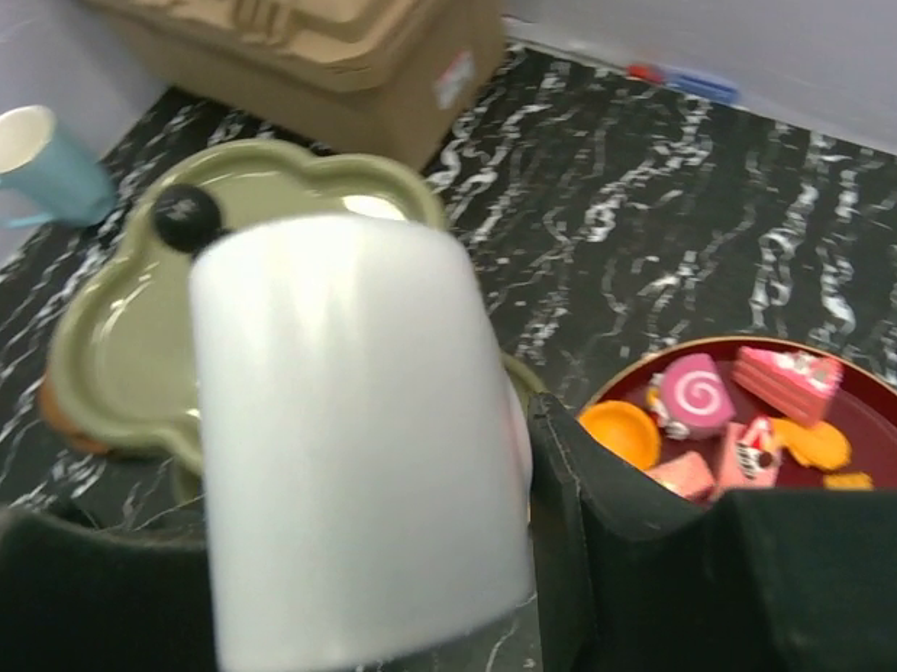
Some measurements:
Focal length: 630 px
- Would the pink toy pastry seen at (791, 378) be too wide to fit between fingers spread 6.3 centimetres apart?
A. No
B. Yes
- A
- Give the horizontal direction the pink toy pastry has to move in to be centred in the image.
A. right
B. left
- B
